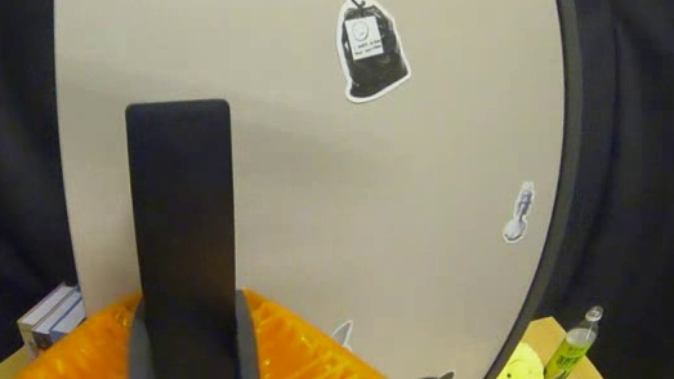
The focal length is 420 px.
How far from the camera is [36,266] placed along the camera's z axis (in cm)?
72.3

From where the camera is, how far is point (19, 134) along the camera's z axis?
65.1cm

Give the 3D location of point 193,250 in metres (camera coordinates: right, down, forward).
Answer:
(-0.042, 0.022, 0.123)

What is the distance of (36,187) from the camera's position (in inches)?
26.82

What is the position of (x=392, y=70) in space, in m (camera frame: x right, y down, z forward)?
(0.025, -0.054, 0.167)

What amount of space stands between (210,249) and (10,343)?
1.039 meters

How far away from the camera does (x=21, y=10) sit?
0.582 metres

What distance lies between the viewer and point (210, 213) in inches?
4.85

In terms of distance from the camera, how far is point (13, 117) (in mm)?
640

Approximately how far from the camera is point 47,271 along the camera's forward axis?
73.1 centimetres

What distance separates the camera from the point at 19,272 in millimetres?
716

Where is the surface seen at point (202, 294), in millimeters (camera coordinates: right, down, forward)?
(-40, 40, 127)

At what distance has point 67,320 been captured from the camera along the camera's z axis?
0.422 m
